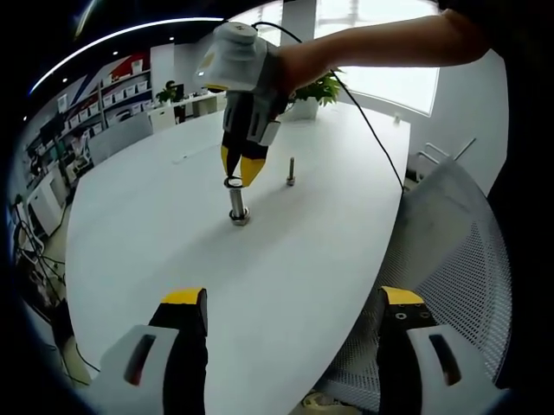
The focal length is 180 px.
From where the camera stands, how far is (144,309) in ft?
0.52

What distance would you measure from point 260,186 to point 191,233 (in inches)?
6.72

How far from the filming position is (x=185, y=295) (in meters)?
0.09

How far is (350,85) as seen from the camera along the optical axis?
201.4 centimetres

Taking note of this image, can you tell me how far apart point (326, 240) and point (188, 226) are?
0.752 ft

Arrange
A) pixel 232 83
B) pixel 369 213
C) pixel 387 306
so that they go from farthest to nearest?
pixel 369 213 > pixel 232 83 > pixel 387 306

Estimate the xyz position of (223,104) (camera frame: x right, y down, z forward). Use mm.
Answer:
(-1008, -1728, 2443)

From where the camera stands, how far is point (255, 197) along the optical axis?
345mm

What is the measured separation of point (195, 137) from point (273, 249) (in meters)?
0.62

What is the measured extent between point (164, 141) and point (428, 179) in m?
0.95

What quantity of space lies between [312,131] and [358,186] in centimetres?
41.1

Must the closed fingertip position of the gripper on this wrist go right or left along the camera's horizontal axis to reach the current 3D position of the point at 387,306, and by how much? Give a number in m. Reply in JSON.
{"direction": "right", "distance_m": 0.053}

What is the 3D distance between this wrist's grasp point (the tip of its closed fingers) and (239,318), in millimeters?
104

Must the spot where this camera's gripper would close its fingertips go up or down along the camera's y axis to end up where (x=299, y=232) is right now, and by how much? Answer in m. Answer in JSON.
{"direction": "up", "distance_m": 0.027}

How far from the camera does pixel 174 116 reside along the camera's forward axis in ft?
6.79

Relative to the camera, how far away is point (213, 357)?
0.14m

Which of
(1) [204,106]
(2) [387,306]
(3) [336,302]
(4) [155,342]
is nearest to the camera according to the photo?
(4) [155,342]

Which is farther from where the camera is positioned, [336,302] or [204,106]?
[204,106]

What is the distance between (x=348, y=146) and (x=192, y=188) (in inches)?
20.43

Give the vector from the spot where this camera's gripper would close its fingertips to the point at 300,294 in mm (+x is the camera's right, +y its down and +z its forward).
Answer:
(13, 41, 90)

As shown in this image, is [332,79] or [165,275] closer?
[165,275]

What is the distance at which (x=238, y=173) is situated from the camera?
1.363 feet

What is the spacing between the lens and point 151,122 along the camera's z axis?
5.382 feet

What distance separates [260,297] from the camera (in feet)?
0.65

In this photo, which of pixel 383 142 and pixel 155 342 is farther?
pixel 383 142

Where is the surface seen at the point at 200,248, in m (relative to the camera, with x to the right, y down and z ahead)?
(-0.128, 0.054, 0.248)

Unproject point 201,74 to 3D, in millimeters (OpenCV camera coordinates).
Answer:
(-84, -135, 128)
